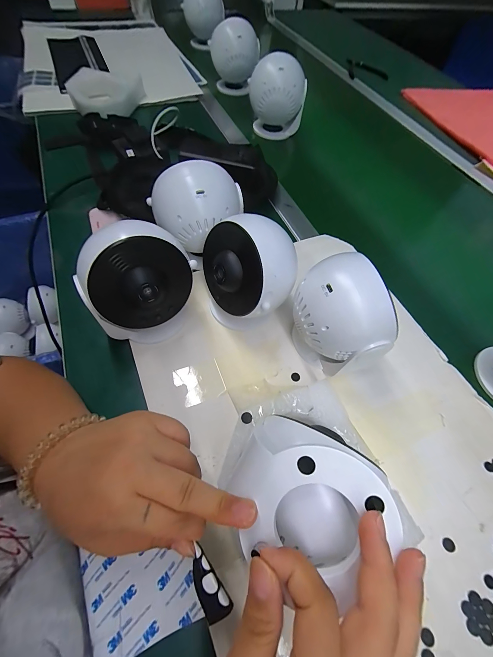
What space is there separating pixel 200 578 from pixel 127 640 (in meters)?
0.095

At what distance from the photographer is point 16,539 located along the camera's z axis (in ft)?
0.646

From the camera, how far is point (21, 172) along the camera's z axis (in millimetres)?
1052

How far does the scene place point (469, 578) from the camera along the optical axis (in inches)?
9.25

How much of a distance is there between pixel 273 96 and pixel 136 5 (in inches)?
33.87

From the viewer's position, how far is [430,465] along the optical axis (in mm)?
279

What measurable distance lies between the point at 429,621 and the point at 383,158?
0.927m

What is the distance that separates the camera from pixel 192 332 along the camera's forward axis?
0.341m

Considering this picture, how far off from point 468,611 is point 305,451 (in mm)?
231

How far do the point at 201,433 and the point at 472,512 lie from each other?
10.62 inches

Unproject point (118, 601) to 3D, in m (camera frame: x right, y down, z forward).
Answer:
(-0.095, 0.202, 0.202)

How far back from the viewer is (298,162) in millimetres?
684

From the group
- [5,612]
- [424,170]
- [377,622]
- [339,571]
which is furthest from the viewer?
[424,170]

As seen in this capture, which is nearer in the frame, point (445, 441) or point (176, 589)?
point (176, 589)

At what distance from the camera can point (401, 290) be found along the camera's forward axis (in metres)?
1.124

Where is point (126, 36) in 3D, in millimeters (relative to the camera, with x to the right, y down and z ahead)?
(-387, -940, 880)

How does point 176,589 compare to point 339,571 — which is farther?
point 176,589

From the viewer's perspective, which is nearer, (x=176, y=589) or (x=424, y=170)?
(x=176, y=589)

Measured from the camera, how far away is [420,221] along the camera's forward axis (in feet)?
3.136

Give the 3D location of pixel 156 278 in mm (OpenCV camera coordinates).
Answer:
(-91, -50, 275)

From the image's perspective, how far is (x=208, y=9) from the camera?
29.97 inches

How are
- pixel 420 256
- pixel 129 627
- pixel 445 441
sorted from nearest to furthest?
pixel 129 627 → pixel 445 441 → pixel 420 256

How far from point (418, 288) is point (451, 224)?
25.2cm
